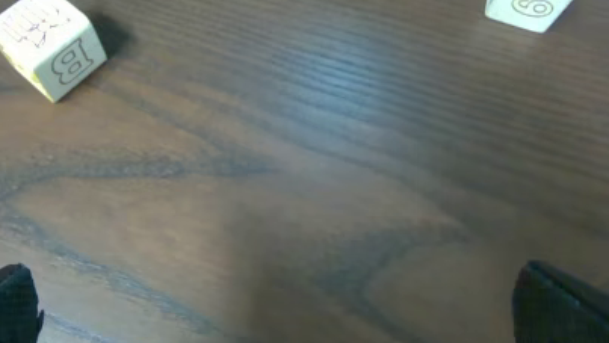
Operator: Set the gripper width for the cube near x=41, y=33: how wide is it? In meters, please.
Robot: 0.033
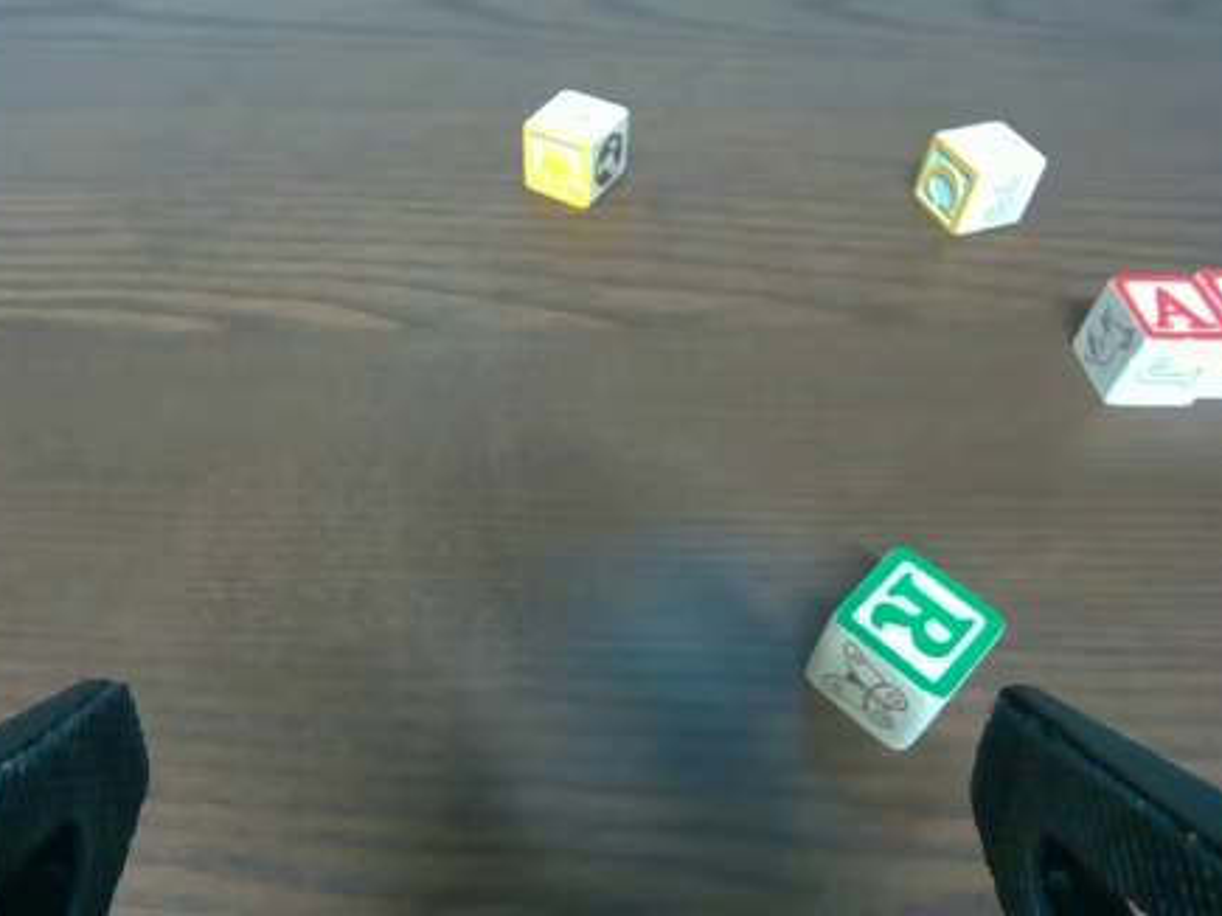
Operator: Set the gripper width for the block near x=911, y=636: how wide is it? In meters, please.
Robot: 0.041
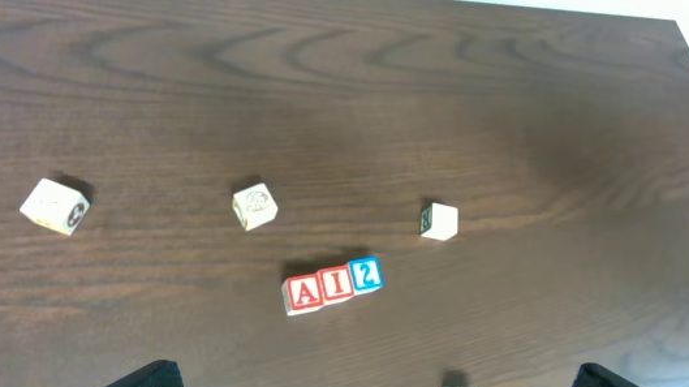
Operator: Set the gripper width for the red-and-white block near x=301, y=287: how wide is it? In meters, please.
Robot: 0.033
